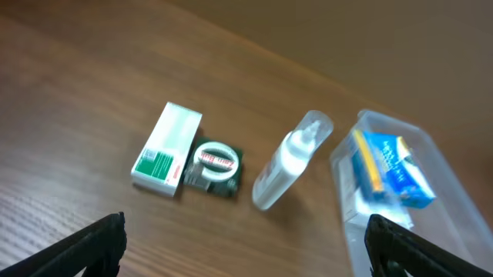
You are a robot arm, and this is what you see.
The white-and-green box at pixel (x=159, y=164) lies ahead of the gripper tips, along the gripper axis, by 167 mm.
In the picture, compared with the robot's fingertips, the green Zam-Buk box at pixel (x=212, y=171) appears higher.
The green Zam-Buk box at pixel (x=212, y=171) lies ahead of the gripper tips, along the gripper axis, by 181 mm.
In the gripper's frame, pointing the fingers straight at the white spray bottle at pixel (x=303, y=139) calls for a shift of 56 mm to the right and 36 mm down.
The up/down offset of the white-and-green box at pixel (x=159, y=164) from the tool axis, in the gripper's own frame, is 76 mm down.
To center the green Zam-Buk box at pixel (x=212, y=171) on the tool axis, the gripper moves 40 mm to the left and 95 mm down.
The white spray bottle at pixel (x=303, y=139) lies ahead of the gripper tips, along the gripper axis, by 149 mm.
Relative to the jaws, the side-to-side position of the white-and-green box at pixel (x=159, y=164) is 97 mm to the left.
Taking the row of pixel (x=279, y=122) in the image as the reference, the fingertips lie below it.
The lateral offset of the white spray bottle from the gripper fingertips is 56 mm to the right.
